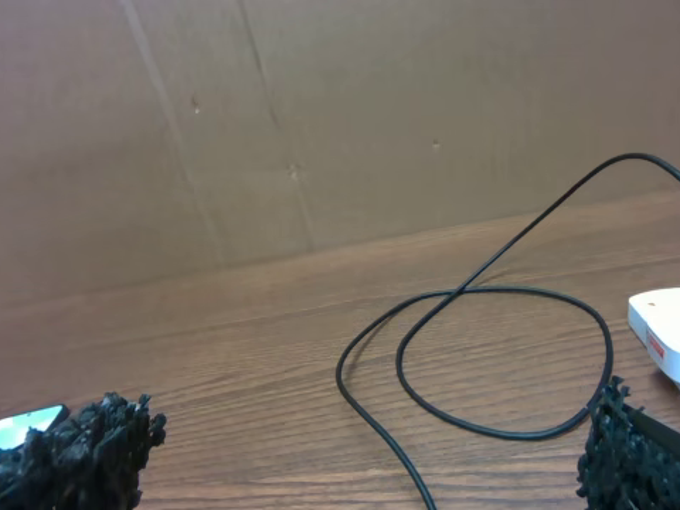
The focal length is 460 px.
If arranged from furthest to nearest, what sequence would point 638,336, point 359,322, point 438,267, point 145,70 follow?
1. point 145,70
2. point 438,267
3. point 359,322
4. point 638,336

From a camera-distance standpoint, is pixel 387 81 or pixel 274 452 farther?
pixel 387 81

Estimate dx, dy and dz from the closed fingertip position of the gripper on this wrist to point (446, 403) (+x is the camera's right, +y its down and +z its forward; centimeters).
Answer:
(7.5, 7.7, 24.8)

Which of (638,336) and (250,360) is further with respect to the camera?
(250,360)

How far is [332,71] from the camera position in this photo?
1.850 feet

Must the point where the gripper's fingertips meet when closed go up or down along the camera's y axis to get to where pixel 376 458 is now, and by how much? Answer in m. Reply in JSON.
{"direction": "down", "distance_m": 0.106}

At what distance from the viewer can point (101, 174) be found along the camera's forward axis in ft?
2.201

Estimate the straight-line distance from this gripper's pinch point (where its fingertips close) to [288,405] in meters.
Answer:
0.310

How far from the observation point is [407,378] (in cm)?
37.8

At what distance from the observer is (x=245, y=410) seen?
0.399 m

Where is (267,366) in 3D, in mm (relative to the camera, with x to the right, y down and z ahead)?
(-69, 107, 448)

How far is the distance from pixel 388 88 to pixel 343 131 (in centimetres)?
7.8

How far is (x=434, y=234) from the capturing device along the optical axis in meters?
0.614

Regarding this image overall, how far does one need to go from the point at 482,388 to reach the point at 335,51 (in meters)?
0.421

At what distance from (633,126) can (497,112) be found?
0.166 metres

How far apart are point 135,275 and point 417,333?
0.495 meters

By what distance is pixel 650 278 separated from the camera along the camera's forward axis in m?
0.405

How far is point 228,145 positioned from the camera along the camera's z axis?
0.624 metres

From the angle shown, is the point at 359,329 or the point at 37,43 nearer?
the point at 359,329

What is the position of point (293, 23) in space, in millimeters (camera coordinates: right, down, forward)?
(-54, -275, 548)

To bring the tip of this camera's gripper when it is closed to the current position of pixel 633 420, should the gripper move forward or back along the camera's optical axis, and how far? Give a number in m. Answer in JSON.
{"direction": "back", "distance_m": 0.017}

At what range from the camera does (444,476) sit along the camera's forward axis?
28.8 cm

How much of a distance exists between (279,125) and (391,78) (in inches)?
6.12

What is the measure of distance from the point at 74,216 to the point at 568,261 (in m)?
0.679

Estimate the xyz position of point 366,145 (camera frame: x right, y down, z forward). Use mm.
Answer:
(35, -142, 595)

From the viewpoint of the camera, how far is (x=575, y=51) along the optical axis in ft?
1.673

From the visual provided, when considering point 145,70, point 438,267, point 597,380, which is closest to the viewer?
point 597,380
